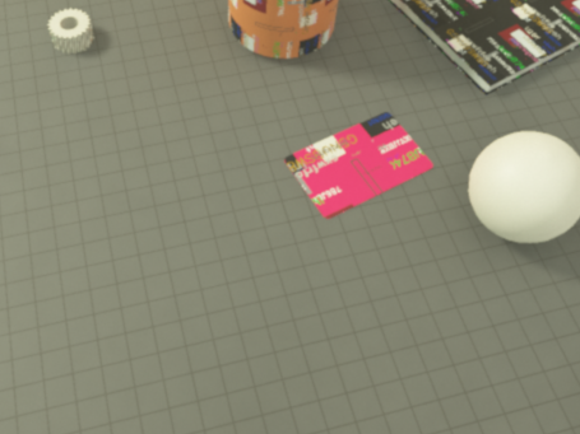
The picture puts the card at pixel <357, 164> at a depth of 46.5 centimetres.
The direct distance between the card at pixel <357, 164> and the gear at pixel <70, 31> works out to 22.8 centimetres.
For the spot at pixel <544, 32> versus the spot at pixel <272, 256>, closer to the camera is the spot at pixel <272, 256>.
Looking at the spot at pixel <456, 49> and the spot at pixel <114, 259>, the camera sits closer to the spot at pixel <114, 259>.
